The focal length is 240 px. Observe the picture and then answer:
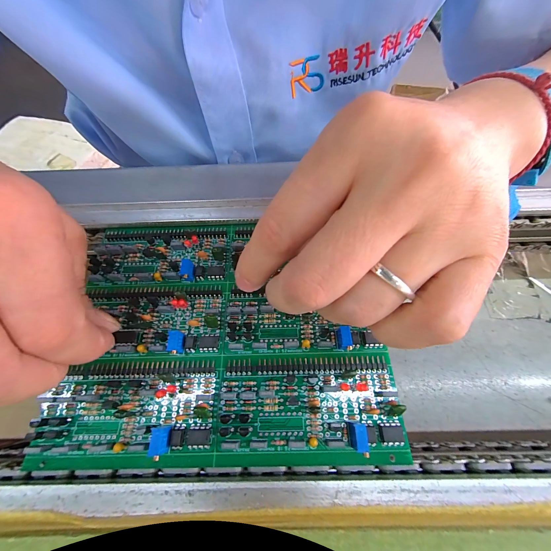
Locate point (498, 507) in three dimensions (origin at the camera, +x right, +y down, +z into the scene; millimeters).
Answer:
(83, 86, 89)

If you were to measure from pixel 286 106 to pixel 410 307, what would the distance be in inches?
5.84

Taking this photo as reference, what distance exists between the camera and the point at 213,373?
118mm

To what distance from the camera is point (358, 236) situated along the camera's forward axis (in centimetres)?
6.4

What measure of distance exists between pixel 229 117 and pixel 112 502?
0.201 meters

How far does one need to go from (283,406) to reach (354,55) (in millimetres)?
195

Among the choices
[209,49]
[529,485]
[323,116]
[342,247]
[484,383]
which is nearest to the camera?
[342,247]

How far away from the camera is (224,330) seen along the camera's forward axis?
128 mm

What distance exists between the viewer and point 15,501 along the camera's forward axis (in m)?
0.094

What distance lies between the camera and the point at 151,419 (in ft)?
0.362

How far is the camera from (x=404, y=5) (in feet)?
0.398

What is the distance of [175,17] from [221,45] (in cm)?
2.4

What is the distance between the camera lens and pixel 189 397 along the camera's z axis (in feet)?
0.372

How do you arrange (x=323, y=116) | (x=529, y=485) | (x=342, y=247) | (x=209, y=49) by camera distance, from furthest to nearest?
(x=323, y=116) → (x=209, y=49) → (x=529, y=485) → (x=342, y=247)

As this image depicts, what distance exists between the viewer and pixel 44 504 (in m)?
0.093

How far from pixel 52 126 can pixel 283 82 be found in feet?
2.582

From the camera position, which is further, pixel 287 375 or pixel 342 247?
pixel 287 375

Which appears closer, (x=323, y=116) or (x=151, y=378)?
(x=151, y=378)

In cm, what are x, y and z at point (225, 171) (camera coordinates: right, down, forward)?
(-3.5, -7.2, 16.7)

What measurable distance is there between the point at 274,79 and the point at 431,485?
216mm

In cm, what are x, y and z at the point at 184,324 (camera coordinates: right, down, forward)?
(-4.9, 2.6, 13.0)

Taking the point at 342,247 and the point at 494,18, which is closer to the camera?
the point at 342,247

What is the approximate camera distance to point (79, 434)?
10.8cm
